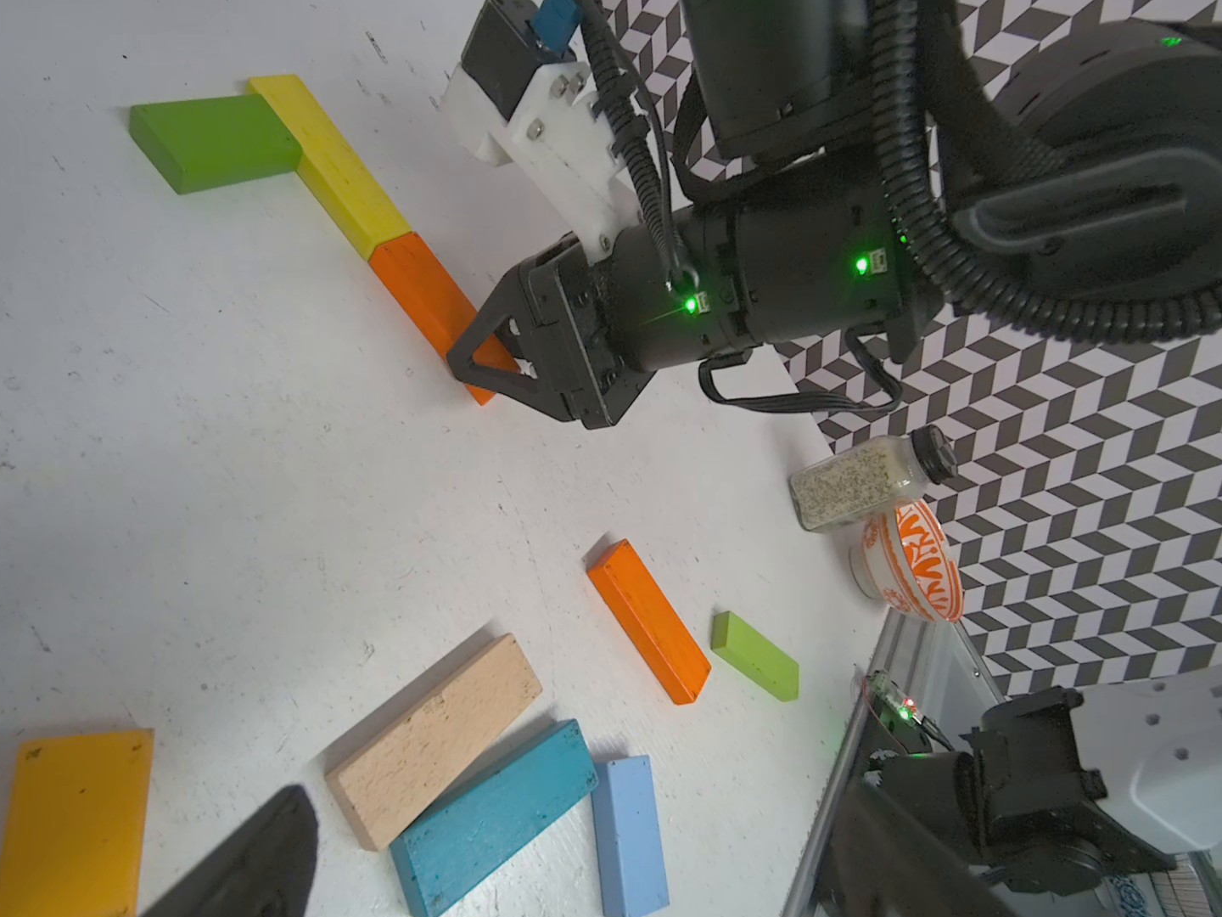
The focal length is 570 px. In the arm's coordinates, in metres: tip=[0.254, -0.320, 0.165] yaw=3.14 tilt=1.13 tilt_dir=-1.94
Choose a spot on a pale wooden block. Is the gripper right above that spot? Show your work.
Pale wooden block: pixel (404, 767)
Spot straight below the gripper: (290, 814)
Gap right in the image ≈ 0.035 m
Gap up in the image ≈ 0.015 m
Image right, in the arm's axes = (cos(yaw), sin(yaw)) = (cos(3.14), sin(3.14)) = (-1.000, 0.002)
Image up, in the arm's axes = (-sin(yaw), cos(yaw)) = (-0.002, -1.000)
Move = gap right × image right + gap up × image up = 0.035 × (-1.000, 0.002) + 0.015 × (-0.002, -1.000) = (-0.035, -0.015) m
Target = tip + move = (0.254, -0.320) + (-0.035, -0.015) = (0.219, -0.335) m
Length of the move = √((-0.035)² + (-0.015)²) = 0.038 m
Lined up (within 0.02 m)? 0.038 ≥ 0.02, so no
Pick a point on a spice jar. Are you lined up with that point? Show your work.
Spice jar: pixel (873, 477)
Spot straight below the gripper: (290, 814)
Gap right in the image ≈ 0.363 m
Gap up in the image ≈ 0.216 m
Image right, in the arm's axes = (cos(yaw), sin(yaw)) = (cos(3.14), sin(3.14)) = (-1.000, 0.002)
Image up, in the arm's axes = (-sin(yaw), cos(yaw)) = (-0.002, -1.000)
Move = gap right × image right + gap up × image up = 0.363 × (-1.000, 0.002) + 0.216 × (-0.002, -1.000) = (-0.363, -0.215) m
Target = tip + move = (0.254, -0.320) + (-0.363, -0.215) = (-0.109, -0.535) m
Length of the move = √((-0.363)² + (-0.215)²) = 0.422 m
Lined up (within 0.02 m)? 0.422 ≥ 0.02, so no
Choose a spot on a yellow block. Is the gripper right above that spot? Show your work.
Yellow block: pixel (70, 856)
Spot straight below the gripper: (290, 814)
Gap right in the image ≈ -0.058 m
Gap up in the image ≈ -0.010 m
Image right, in the arm's axes = (cos(yaw), sin(yaw)) = (cos(3.14), sin(3.14)) = (-1.000, 0.002)
Image up, in the arm's axes = (-sin(yaw), cos(yaw)) = (-0.002, -1.000)
Move = gap right × image right + gap up × image up = -0.058 × (-1.000, 0.002) + (-0.010) × (-0.002, -1.000) = (0.058, 0.010) m
Target = tip + move = (0.254, -0.320) + (0.058, 0.010) = (0.312, -0.310) m
Length of the move = √(0.058² + 0.010²) = 0.059 m
Lined up (within 0.02 m)? 0.059 ≥ 0.02, so no
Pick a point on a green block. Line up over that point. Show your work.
Green block: pixel (211, 141)
Spot straight below the gripper: (290, 814)
Gap right in the image ≈ -0.093 m
Gap up in the image ≈ 0.235 m
Image right, in the arm's axes = (cos(yaw), sin(yaw)) = (cos(3.14), sin(3.14)) = (-1.000, 0.002)
Image up, in the arm's axes = (-sin(yaw), cos(yaw)) = (-0.002, -1.000)
Move = gap right × image right + gap up × image up = -0.093 × (-1.000, 0.002) + 0.235 × (-0.002, -1.000) = (0.093, -0.235) m
Target = tip + move = (0.254, -0.320) + (0.093, -0.235) = (0.347, -0.555) m
Length of the move = √(0.093² + (-0.235)²) = 0.253 m
Lined up before moving (within 0.02 m)? 0.253 ≥ 0.02, so no
